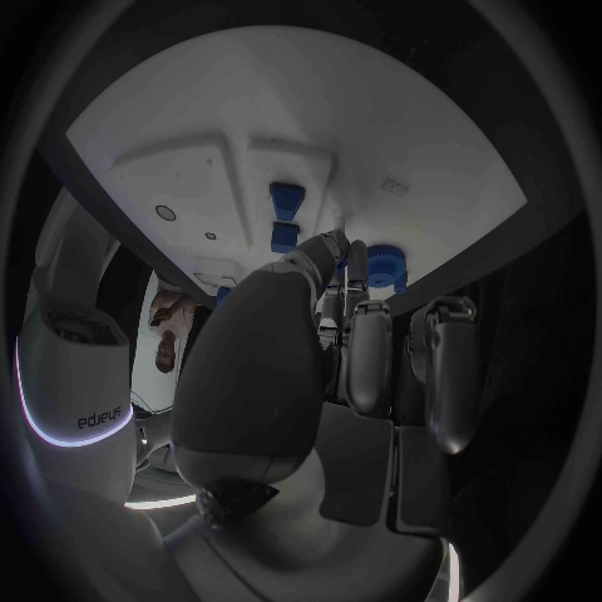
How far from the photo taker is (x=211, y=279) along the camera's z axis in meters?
0.24

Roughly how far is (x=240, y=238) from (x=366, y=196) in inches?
4.90

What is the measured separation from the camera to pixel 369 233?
0.15 metres

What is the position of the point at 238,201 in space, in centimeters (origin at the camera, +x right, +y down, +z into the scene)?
(-5.3, -6.7, 12.5)

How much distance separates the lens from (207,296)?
420 millimetres

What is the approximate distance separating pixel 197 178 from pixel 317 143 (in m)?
0.09

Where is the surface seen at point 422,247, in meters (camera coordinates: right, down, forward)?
(0.125, -0.046, 0.150)

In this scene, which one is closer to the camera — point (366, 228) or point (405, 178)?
point (405, 178)

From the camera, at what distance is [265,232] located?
5.98 inches

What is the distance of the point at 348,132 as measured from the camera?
7.6cm

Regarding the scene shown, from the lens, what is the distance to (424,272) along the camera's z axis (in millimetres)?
188

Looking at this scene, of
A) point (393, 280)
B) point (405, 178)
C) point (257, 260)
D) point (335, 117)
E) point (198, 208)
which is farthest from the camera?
point (257, 260)

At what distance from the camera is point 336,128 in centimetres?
7.5

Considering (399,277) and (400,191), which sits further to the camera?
(399,277)

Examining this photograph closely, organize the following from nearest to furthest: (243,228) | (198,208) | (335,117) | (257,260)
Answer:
(335,117) < (198,208) < (243,228) < (257,260)

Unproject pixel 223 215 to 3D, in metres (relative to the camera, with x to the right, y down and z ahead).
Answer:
(-0.070, -0.061, 0.132)

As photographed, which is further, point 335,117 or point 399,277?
point 399,277

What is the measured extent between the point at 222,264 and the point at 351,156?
20.1cm

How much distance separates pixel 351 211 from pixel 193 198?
132mm

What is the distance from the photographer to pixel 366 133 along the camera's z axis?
7.4 centimetres

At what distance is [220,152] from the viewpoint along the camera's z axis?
0.08m

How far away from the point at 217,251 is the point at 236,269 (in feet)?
0.12

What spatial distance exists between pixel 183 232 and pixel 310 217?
5.53 inches
